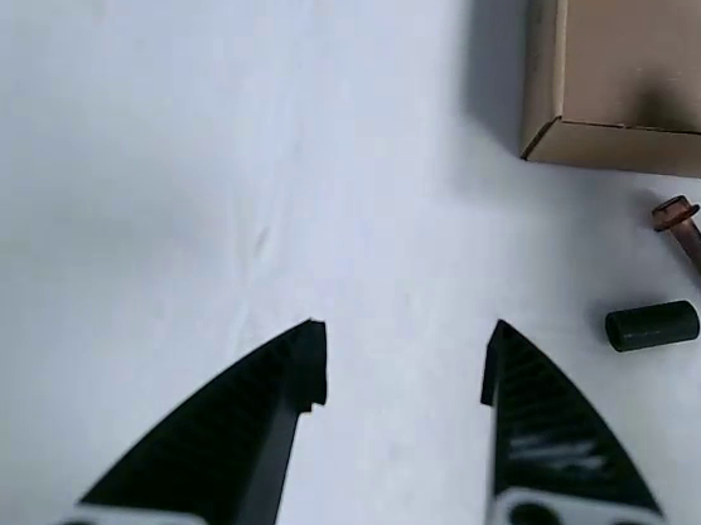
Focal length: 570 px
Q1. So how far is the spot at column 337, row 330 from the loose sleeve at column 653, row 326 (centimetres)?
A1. About 13.4 centimetres apart.

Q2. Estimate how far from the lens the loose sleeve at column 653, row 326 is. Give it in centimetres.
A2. It's about 24.4 centimetres away.

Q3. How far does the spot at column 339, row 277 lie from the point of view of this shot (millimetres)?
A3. The spot at column 339, row 277 sits about 258 millimetres away.

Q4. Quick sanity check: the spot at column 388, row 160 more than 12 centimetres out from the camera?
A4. yep

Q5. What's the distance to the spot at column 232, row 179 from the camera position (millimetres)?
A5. Approximately 262 millimetres.

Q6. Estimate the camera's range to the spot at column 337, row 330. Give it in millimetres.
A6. It's 255 millimetres away.

